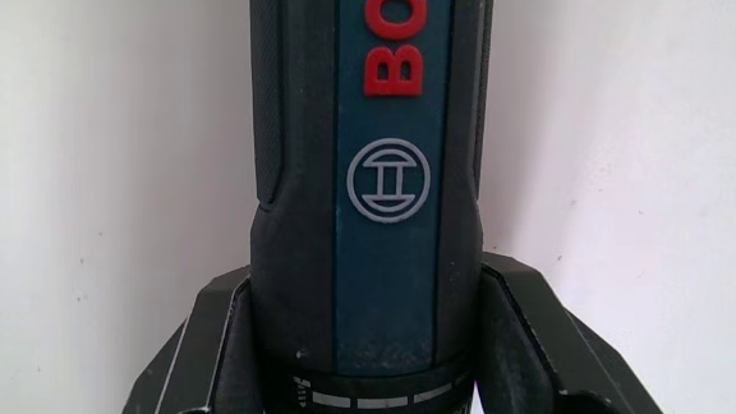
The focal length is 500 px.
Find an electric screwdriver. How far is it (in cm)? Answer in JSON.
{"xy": [371, 28], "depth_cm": 6.3}
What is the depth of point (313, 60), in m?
0.065
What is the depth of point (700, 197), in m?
0.105
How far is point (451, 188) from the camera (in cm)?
7.0
